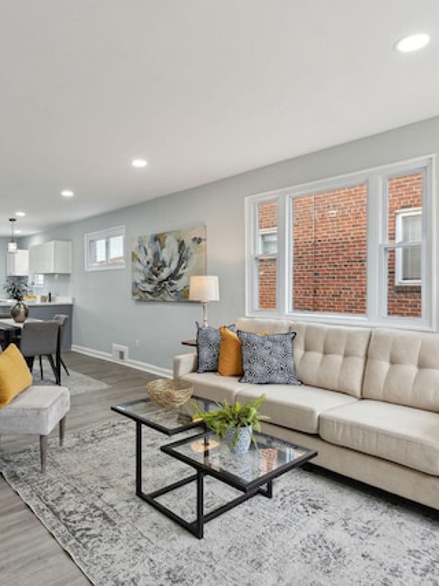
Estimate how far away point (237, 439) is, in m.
2.09
